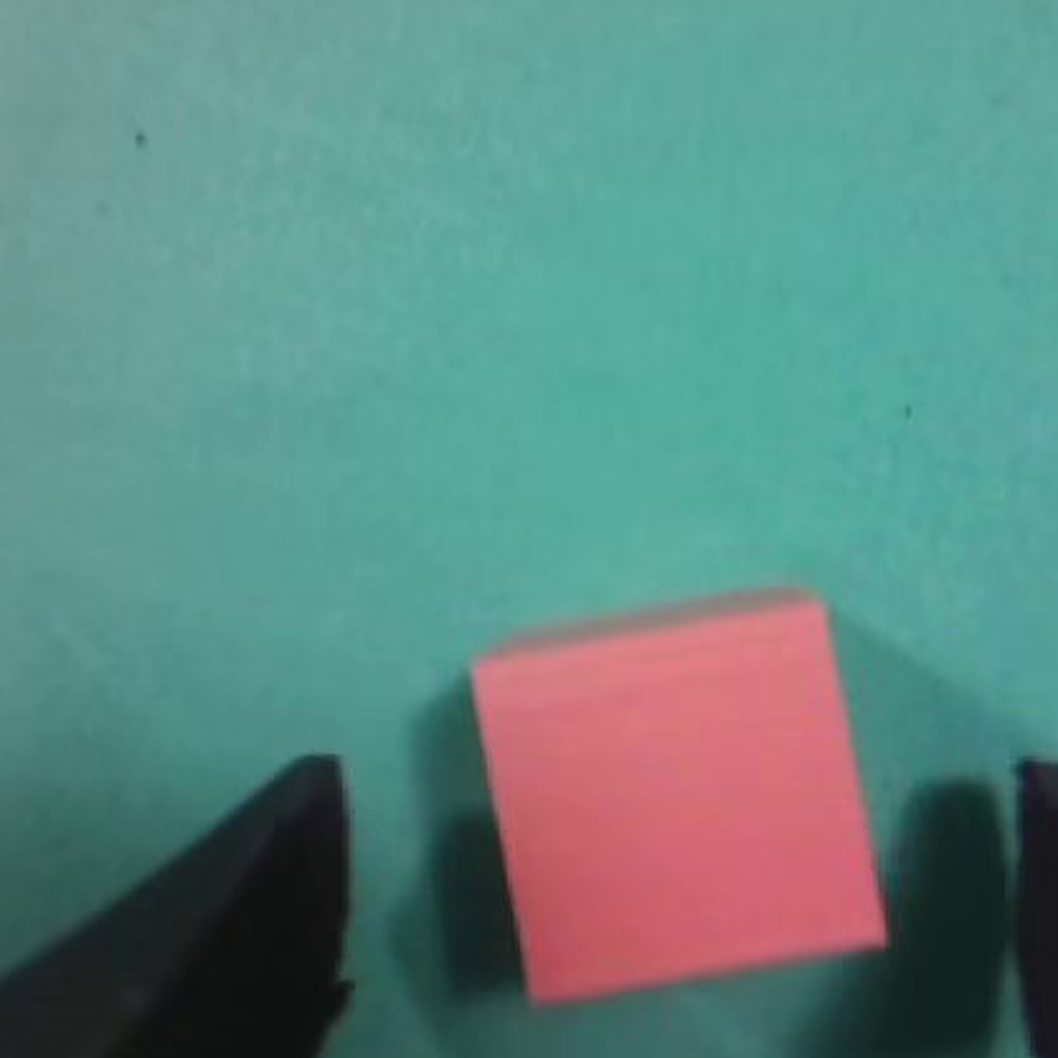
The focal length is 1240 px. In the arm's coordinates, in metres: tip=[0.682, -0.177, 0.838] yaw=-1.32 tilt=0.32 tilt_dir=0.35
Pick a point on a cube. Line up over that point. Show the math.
Cube: at (673, 792)
Spot straight below the gripper: (673, 760)
Gap right in the picture: about 0.000 m
Gap up in the picture: about 0.001 m
Picture right, in the arm's axes = (cos(yaw), sin(yaw)) = (cos(-1.32), sin(-1.32)) = (0.248, -0.969)
Picture up, in the arm's axes = (-sin(yaw), cos(yaw)) = (0.969, 0.248)
Move = gap right * picture right + gap up * picture up = 0.000 * (0.248, -0.969) + 0.001 * (0.969, 0.248) = (0.001, 0.000) m
Target = tip + move = (0.682, -0.177) + (0.001, 0.000) = (0.683, -0.177) m
Length of the move = sqrt(0.001^2 + 0.000^2) = 0.001 m
Already lined up (within 0.02 m)? 0.001 < 0.02, so yes
